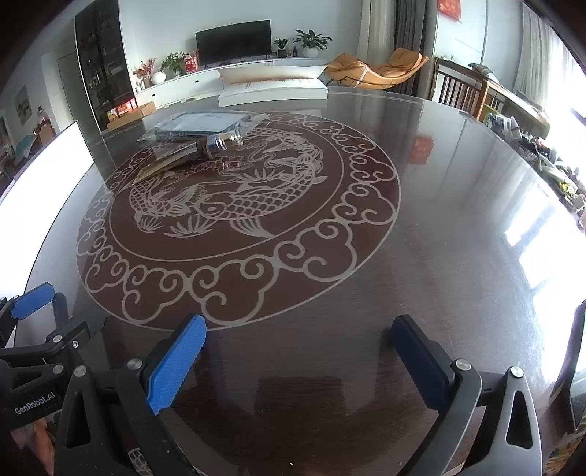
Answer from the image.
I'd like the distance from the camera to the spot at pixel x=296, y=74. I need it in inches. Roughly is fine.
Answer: 15 in from the camera.
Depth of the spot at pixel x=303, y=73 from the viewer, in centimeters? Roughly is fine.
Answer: Approximately 37 cm.
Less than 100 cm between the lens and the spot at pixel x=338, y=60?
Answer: no
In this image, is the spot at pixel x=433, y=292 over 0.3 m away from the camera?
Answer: no
